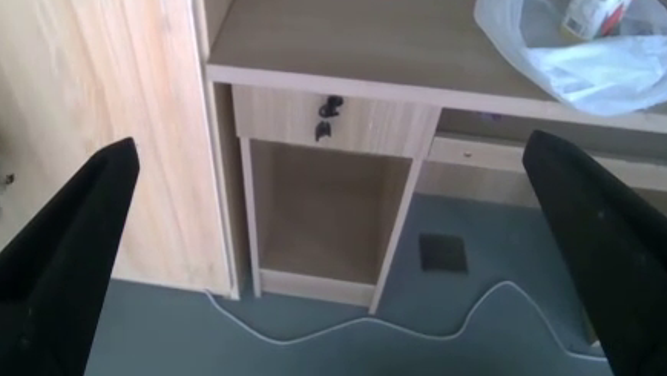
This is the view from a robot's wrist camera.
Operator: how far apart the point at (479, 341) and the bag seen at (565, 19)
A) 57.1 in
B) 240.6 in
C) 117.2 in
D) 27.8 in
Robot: D)
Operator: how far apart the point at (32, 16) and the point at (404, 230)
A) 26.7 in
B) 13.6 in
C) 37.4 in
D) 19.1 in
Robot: C)
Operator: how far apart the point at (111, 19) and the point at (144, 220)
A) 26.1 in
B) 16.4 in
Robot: B)
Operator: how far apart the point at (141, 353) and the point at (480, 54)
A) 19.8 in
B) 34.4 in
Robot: B)
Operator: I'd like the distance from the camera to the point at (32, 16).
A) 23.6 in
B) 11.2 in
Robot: A)
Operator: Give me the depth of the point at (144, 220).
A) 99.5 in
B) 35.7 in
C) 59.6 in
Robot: B)
